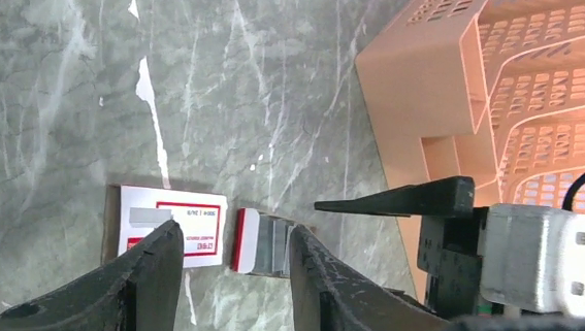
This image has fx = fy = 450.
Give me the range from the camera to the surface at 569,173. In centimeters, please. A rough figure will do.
The depth is 67 centimeters.
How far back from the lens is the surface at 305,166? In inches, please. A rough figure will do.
The camera is 13 inches from the surface at 305,166.
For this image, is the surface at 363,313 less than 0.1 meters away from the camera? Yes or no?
Yes.
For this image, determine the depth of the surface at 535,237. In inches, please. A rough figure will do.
I'd estimate 7 inches.
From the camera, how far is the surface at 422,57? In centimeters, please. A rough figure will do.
Roughly 37 centimeters from the viewpoint.
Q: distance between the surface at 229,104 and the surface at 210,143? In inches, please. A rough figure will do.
1 inch or so.
